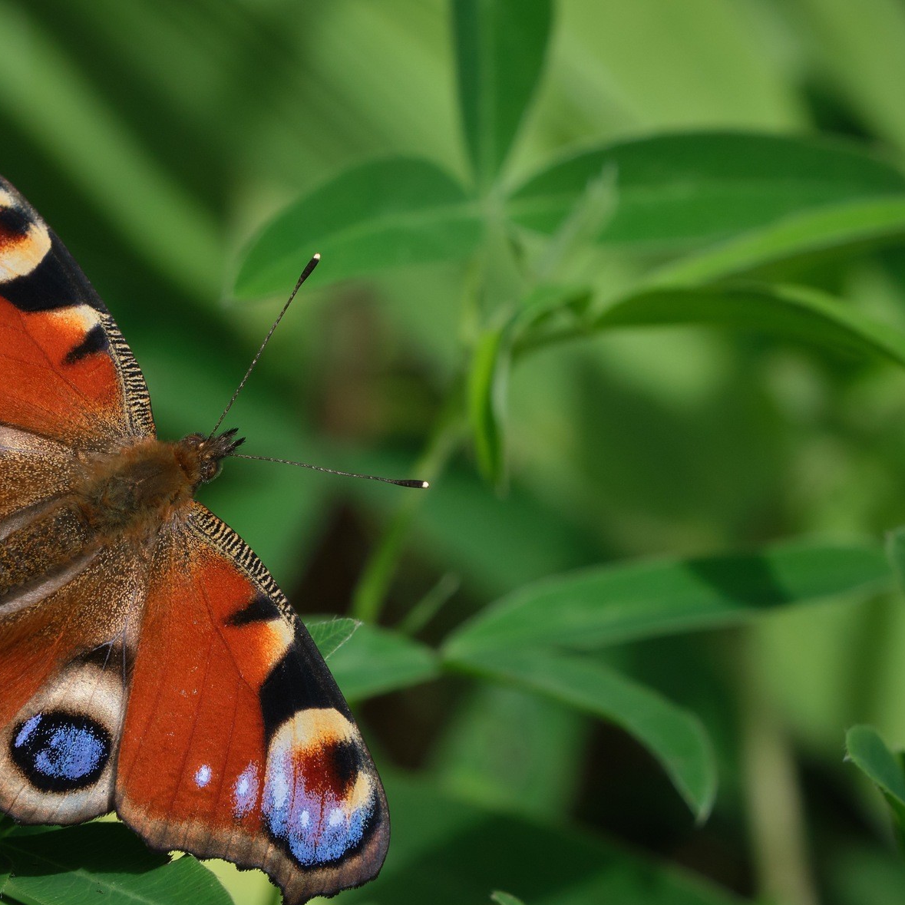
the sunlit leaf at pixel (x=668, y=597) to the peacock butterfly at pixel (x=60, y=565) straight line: 5.7 cm
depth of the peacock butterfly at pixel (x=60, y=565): 12.8 cm
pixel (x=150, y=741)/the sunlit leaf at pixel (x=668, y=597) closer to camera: pixel (x=150, y=741)
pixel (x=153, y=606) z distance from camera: 12.6 cm
